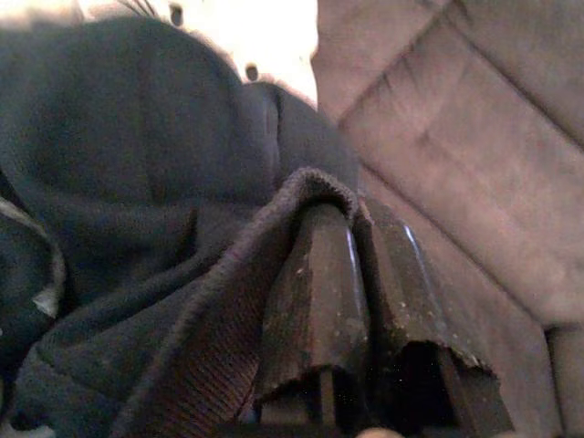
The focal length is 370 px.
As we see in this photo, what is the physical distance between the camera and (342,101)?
31.44 inches

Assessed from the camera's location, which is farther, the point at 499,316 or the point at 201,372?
the point at 499,316

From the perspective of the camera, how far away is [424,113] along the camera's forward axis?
0.759 meters

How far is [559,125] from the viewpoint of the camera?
73.2cm

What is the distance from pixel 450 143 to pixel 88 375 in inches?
31.37

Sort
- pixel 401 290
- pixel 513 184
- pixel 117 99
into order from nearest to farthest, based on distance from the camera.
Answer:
pixel 401 290, pixel 117 99, pixel 513 184

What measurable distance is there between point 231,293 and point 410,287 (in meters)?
0.031

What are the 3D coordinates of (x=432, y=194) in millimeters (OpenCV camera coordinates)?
(298, -44, 788)

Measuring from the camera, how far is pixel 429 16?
0.745 m

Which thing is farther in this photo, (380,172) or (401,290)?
(380,172)

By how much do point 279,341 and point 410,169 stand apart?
781mm

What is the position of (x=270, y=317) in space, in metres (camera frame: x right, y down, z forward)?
(-0.004, 0.017, 0.062)

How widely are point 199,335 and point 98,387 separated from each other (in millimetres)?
27

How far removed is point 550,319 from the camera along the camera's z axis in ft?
2.710

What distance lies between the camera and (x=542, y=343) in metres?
0.803

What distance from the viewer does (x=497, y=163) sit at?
747 mm

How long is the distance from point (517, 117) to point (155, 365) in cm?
85.2

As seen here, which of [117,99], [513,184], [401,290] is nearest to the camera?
[401,290]

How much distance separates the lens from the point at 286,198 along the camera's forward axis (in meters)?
0.078

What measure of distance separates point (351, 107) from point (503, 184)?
0.350 metres

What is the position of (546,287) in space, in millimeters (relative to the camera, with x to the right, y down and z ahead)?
(547, 156, 794)

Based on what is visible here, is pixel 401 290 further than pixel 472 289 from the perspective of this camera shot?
No

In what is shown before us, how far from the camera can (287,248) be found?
0.260 feet
